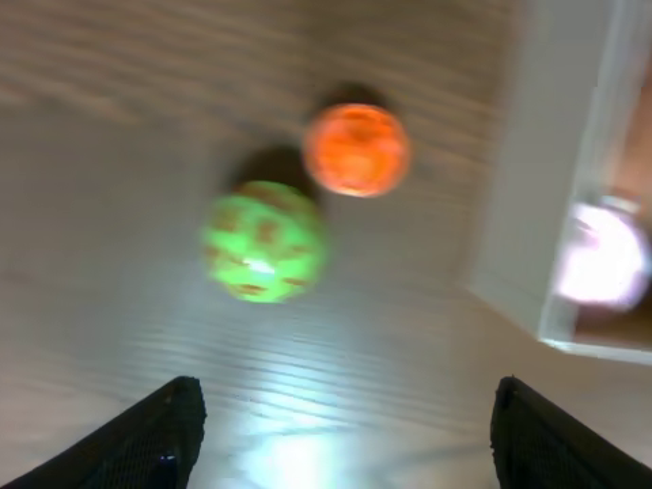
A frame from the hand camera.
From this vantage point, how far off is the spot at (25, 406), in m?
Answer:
0.289 metres.
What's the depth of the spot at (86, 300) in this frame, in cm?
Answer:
27.9 centimetres.
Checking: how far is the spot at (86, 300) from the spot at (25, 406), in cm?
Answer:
8.4 centimetres.
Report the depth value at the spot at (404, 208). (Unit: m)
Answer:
0.286 metres.
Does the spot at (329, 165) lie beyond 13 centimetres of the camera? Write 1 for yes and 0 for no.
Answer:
1
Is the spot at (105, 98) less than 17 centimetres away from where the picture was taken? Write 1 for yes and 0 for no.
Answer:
0
